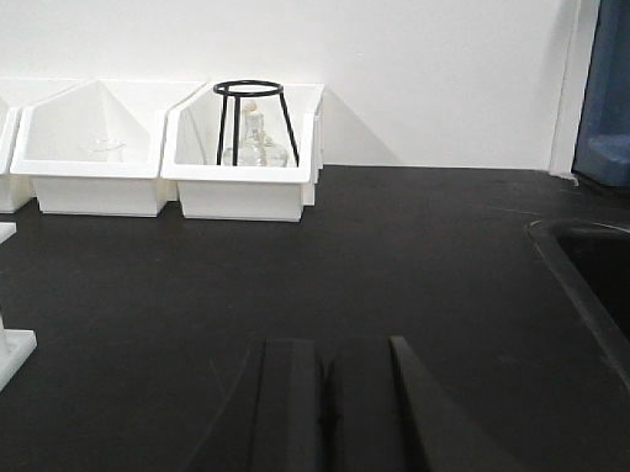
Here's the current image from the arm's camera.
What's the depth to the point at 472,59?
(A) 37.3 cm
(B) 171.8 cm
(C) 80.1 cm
C

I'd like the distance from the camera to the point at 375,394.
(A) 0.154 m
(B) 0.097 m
B

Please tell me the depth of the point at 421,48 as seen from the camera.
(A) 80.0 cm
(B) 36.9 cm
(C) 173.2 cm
A

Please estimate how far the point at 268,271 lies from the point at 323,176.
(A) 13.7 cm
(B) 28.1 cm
B

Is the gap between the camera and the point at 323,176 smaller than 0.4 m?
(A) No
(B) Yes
A

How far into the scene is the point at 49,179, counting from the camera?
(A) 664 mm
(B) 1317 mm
A

